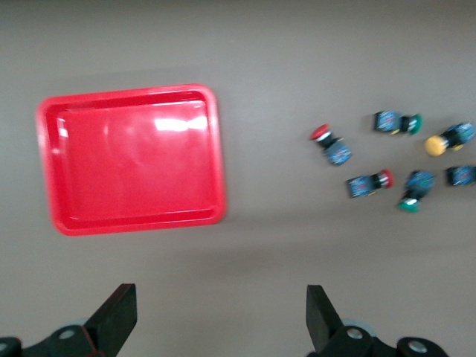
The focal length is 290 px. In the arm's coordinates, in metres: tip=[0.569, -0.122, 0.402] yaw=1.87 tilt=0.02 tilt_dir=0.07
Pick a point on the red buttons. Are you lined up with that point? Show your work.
Red buttons: pixel (330, 145)
Spot straight below the gripper: (236, 190)
Gap right in the picture ≈ 0.179 m
Gap up in the picture ≈ 0.085 m
Picture right, in the arm's axes = (cos(yaw), sin(yaw)) = (cos(1.87), sin(1.87)) = (-0.295, 0.956)
Picture up, in the arm's axes = (-sin(yaw), cos(yaw)) = (-0.956, -0.295)
Move = gap right × picture right + gap up × picture up = 0.179 × (-0.295, 0.956) + 0.085 × (-0.956, -0.295) = (-0.134, 0.146) m
New position = tip + move = (0.569, -0.122) + (-0.134, 0.146) = (0.435, 0.024) m
Length of the move = √((-0.134)² + 0.146²) = 0.198 m
Lined up (within 0.02 m)? 0.198 ≥ 0.02, so no
